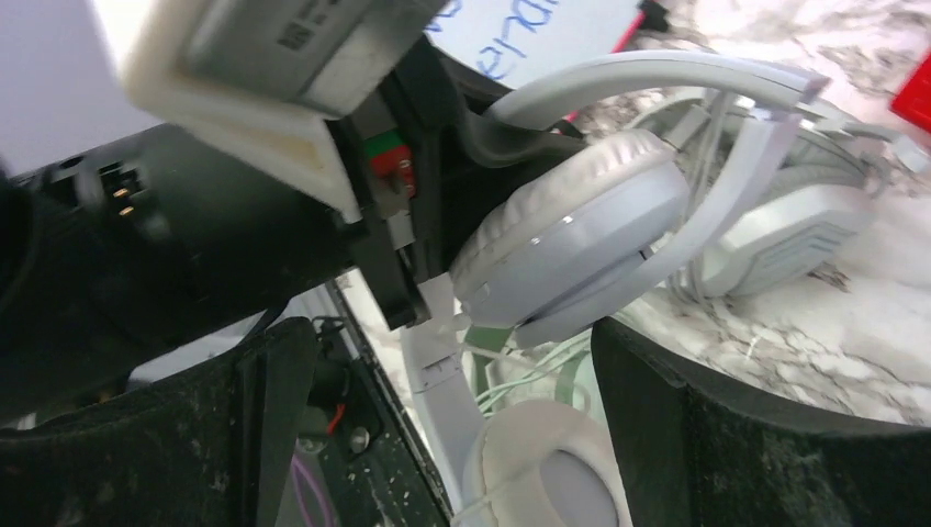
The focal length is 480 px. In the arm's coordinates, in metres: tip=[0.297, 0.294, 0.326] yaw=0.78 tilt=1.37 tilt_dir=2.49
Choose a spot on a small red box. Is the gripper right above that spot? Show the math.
Small red box: pixel (909, 96)
Spot straight below the gripper: (681, 429)
Error right in the image ~ 0.203 m
Error up in the image ~ 0.202 m
Image right, in the arm's axes = (cos(yaw), sin(yaw)) = (cos(0.78), sin(0.78)) = (0.711, 0.703)
Image up, in the arm's axes = (-sin(yaw), cos(yaw)) = (-0.703, 0.711)
Move = error right * image right + error up * image up = 0.203 * (0.711, 0.703) + 0.202 * (-0.703, 0.711) = (0.002, 0.286) m
Target = tip + move = (0.297, 0.294) + (0.002, 0.286) = (0.299, 0.580) m
Length of the move = sqrt(0.002**2 + 0.286**2) = 0.286 m
Lined up (within 0.02 m)? 0.286 >= 0.02, so no
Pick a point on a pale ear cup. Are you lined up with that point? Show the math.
Pale ear cup: pixel (567, 494)
Spot straight below the gripper: (681, 429)
Error right in the image ~ 0.002 m
Error up in the image ~ -0.047 m
Image right, in the arm's axes = (cos(yaw), sin(yaw)) = (cos(0.78), sin(0.78)) = (0.711, 0.703)
Image up, in the arm's axes = (-sin(yaw), cos(yaw)) = (-0.703, 0.711)
Move = error right * image right + error up * image up = 0.002 * (0.711, 0.703) + (-0.047) * (-0.703, 0.711) = (0.034, -0.032) m
Target = tip + move = (0.297, 0.294) + (0.034, -0.032) = (0.331, 0.262) m
Length of the move = sqrt(0.034**2 + (-0.032)**2) = 0.047 m
Lined up (within 0.02 m)? 0.047 >= 0.02, so no
